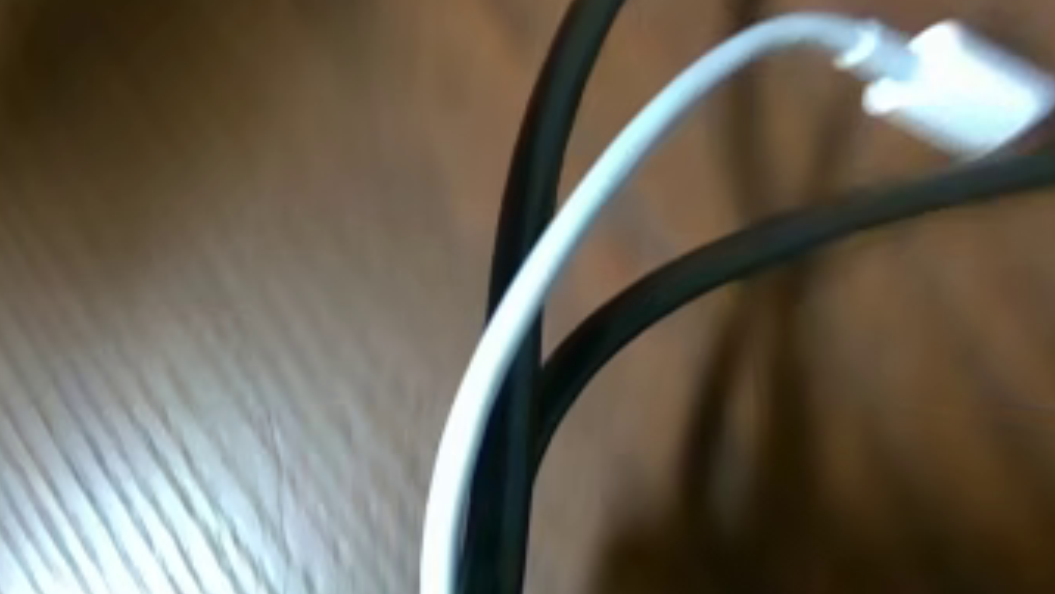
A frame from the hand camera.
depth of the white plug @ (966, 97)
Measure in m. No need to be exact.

0.12 m from the camera.

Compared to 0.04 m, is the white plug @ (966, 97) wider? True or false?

False.

